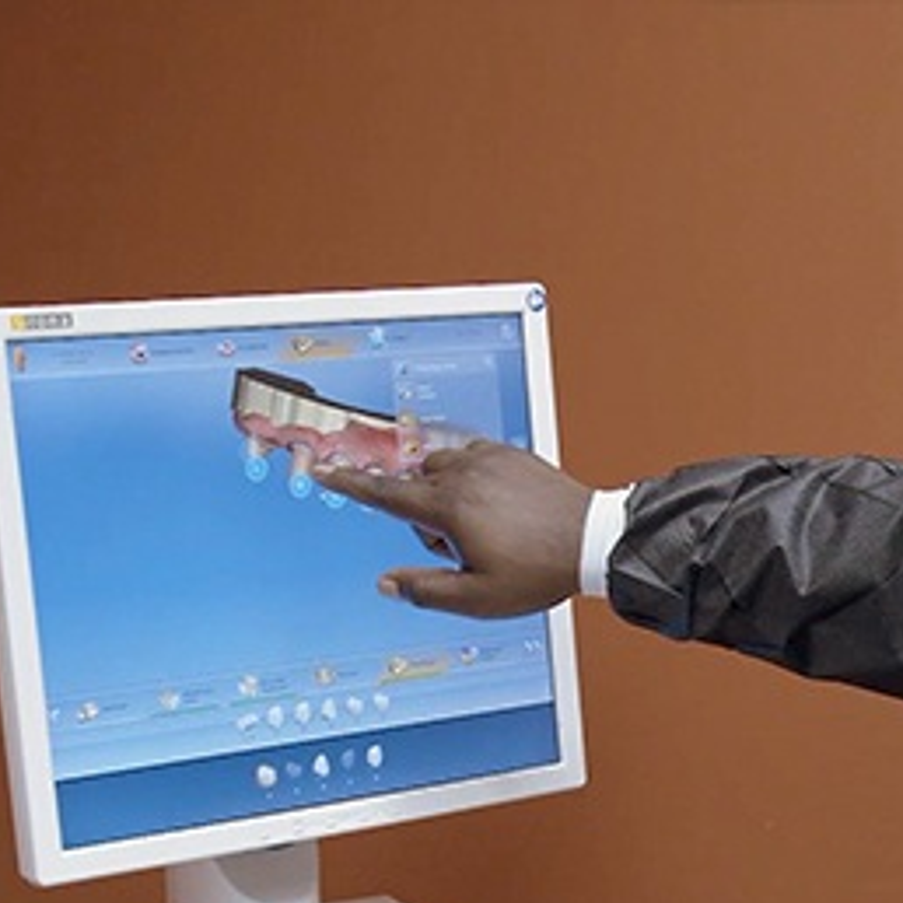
From where the picture was taken, the white monitor frame is about 226 centimetres away.
